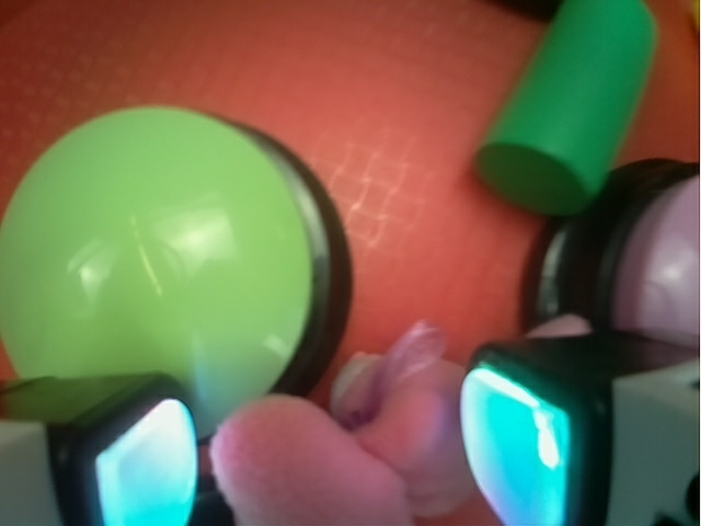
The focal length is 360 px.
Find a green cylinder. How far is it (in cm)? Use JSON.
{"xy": [575, 105], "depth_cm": 7.7}
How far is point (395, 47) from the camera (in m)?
0.110
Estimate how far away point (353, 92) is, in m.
0.109
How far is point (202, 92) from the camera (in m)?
0.111
